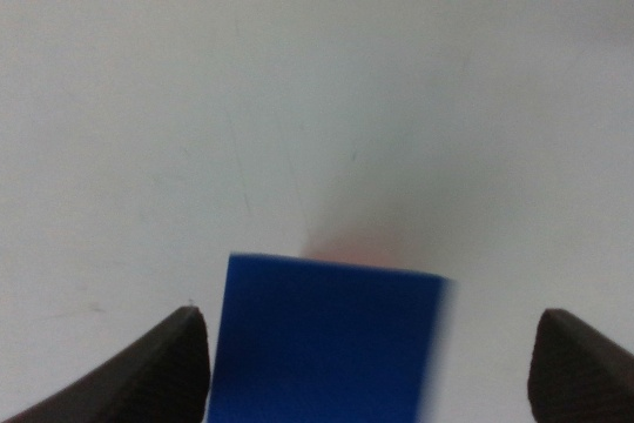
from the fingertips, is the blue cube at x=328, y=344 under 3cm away yes
